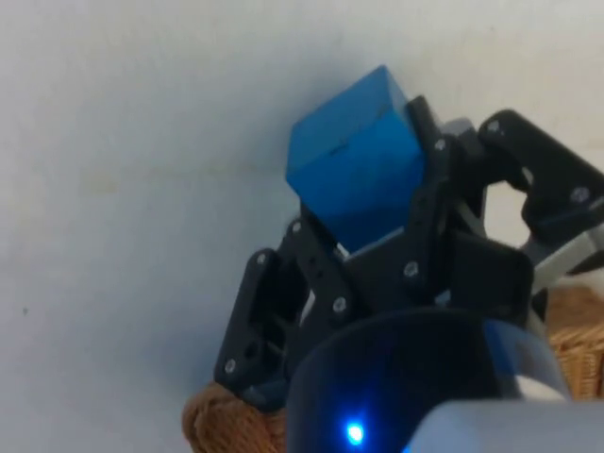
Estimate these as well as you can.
<question>Please tell me the depth of the point at (470, 54) as seen from the camera.</question>
<answer>~283 millimeters</answer>
<question>Depth estimate for the point at (492, 33), please.</question>
<answer>~277 millimeters</answer>
<question>The point at (79, 373) to the point at (444, 74), how far?</question>
<answer>~315 millimeters</answer>
<question>What distance separates the point at (8, 249) from the camera?</question>
<answer>~351 millimeters</answer>
<question>Which lies at the greater depth: the point at (326, 25) or the point at (79, 373)?</question>
<answer>The point at (79, 373)</answer>
<question>From this vantage point, how far off is the point at (444, 74)?</question>
<answer>~288 millimeters</answer>
